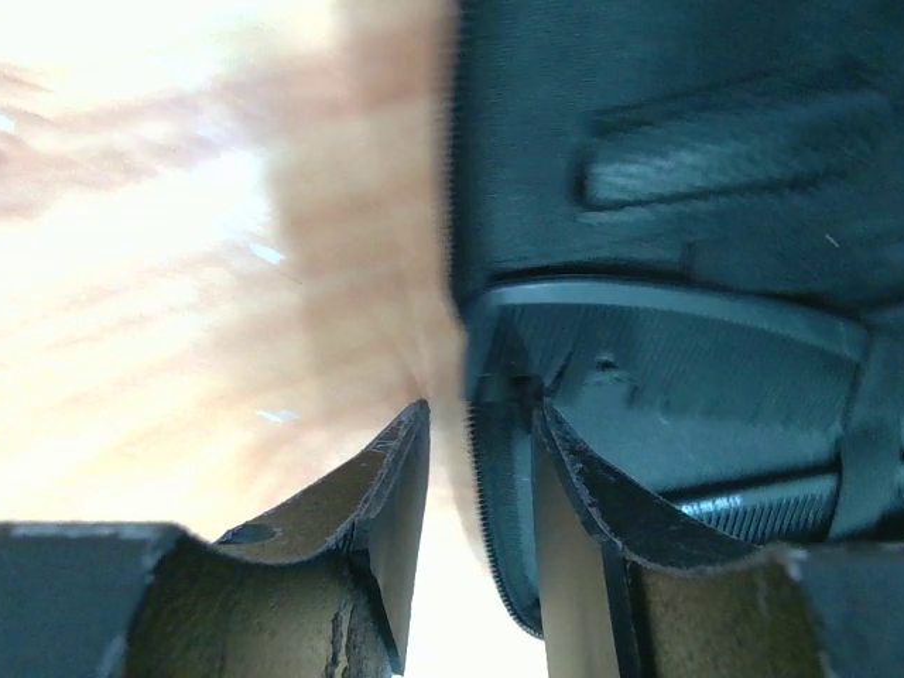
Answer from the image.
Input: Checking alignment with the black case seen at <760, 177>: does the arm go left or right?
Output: Right
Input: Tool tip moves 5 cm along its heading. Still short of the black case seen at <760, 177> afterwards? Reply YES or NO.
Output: NO
